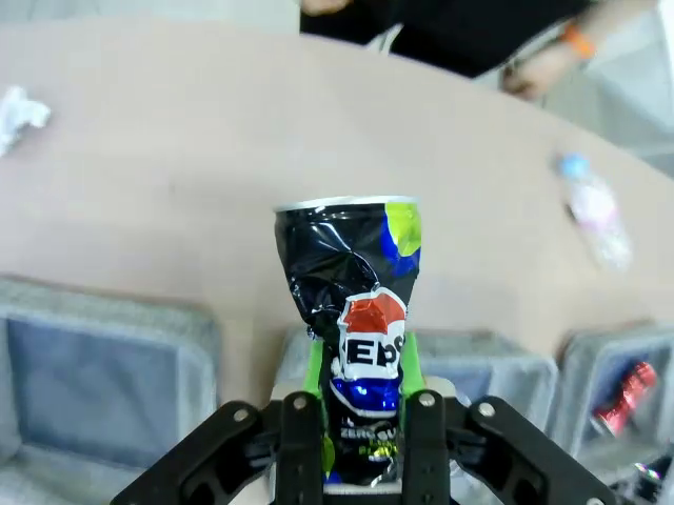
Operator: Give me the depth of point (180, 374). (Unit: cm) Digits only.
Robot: 33.3
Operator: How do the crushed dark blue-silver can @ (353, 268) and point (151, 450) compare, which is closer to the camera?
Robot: crushed dark blue-silver can @ (353, 268)
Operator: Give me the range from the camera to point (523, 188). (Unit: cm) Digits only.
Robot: 40.5
